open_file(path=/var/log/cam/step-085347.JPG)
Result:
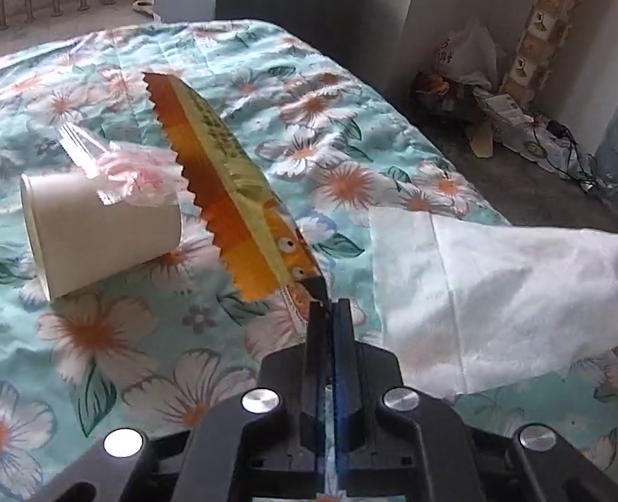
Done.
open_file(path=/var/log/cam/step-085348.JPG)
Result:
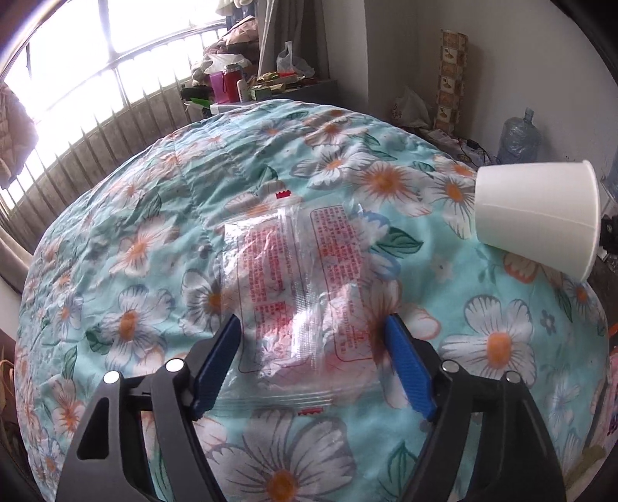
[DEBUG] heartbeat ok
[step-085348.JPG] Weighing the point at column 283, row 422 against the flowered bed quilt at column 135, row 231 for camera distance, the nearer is the point at column 283, row 422.
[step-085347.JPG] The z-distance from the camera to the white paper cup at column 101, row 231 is 20.1 cm.
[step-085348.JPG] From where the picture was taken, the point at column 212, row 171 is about 20.3 cm away.
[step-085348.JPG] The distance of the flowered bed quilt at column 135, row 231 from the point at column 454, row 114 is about 159.6 cm.
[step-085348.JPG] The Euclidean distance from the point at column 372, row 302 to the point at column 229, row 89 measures 109.0 cm.
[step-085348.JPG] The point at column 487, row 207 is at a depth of 10.8 cm.
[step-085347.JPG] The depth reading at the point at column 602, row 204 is 129.0 cm.
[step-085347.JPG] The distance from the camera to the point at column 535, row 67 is 132.7 cm.
